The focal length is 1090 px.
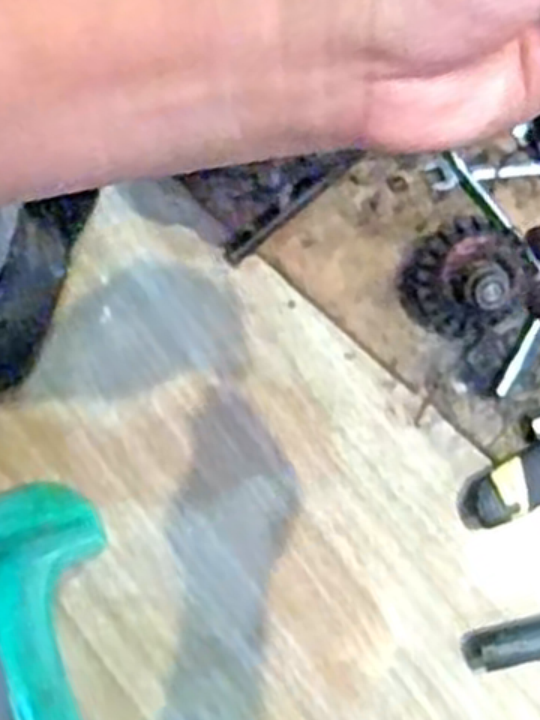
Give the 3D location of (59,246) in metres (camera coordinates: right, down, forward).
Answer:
(-0.144, -0.078, 0.751)

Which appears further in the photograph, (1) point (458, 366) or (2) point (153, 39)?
(1) point (458, 366)

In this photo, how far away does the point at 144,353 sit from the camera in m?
0.794

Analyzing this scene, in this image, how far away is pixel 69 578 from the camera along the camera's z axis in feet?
2.566

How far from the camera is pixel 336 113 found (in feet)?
0.880

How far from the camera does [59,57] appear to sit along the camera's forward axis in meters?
0.262

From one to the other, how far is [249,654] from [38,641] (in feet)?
0.620

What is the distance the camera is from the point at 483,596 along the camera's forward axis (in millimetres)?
751

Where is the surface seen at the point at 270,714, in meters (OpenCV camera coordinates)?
(0.001, 0.243, 0.757)

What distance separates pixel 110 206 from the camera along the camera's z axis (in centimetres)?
80.3

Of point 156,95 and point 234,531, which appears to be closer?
point 156,95

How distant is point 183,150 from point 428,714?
21.74 inches

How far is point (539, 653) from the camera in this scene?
28.48 inches

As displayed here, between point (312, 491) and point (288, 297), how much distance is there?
0.141 meters

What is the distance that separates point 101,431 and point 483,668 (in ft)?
1.023

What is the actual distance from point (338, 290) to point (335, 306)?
0.040 ft

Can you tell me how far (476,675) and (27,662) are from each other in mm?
305

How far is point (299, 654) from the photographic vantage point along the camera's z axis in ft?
2.486

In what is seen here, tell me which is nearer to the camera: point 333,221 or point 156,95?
point 156,95

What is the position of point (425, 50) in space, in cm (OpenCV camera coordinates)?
(3.7, -7.3, 25.4)

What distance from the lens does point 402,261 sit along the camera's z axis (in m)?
0.766
